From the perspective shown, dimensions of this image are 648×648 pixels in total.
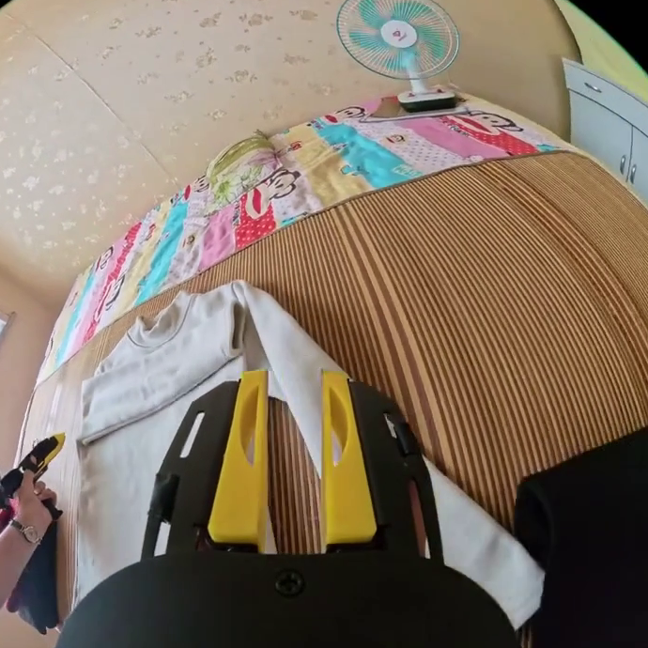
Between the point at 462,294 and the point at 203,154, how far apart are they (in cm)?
130.1

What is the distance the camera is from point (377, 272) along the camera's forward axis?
395 mm

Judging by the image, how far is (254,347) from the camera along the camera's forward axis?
36.7 centimetres

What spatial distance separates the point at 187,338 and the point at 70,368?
68.6cm

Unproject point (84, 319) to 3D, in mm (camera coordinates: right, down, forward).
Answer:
(-1005, -72, 832)

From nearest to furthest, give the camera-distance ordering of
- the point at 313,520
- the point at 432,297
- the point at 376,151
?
1. the point at 313,520
2. the point at 432,297
3. the point at 376,151

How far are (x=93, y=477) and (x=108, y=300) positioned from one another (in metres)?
0.708

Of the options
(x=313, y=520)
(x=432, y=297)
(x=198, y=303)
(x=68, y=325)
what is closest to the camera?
(x=313, y=520)

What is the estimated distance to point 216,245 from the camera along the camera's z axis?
0.669 meters

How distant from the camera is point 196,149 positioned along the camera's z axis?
103.5 cm

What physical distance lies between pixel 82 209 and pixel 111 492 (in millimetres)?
1545

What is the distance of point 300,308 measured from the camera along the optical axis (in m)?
0.407

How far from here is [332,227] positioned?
504 millimetres

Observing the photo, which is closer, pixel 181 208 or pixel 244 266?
pixel 244 266

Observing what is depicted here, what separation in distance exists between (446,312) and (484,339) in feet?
0.192

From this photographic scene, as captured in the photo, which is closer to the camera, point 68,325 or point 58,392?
point 58,392

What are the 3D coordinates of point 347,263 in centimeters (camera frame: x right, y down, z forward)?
(3.9, -10.0, 43.4)

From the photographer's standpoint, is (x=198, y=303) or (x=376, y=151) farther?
(x=376, y=151)

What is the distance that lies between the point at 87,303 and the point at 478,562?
1.500 m

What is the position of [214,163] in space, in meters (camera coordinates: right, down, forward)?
(-0.439, -0.718, 0.988)

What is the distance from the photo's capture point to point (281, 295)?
442 mm

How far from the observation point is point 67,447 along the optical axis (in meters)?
0.427

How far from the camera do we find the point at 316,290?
41.8cm
